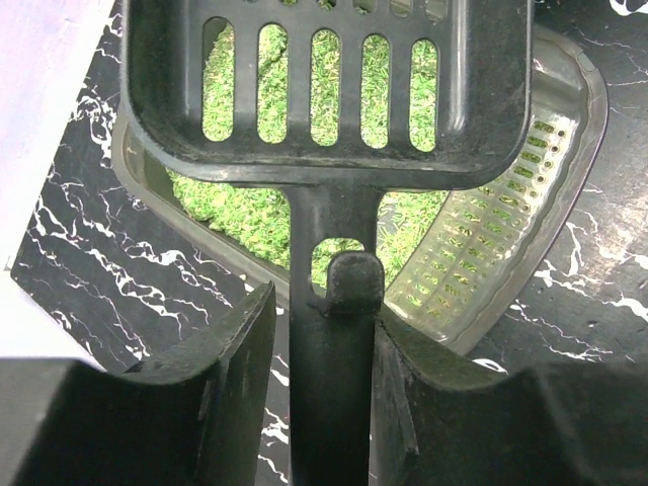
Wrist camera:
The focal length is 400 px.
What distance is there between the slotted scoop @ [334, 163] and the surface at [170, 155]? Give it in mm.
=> ~41 millimeters
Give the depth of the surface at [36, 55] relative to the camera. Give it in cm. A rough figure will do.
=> Depth: 46 centimeters.
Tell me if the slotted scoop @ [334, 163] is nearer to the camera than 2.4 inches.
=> no
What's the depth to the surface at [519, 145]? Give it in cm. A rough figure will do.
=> Somewhere near 10 centimeters.
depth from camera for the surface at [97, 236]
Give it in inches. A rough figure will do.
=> Depth: 19 inches.
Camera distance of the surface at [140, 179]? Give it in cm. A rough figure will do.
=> Approximately 36 centimeters.
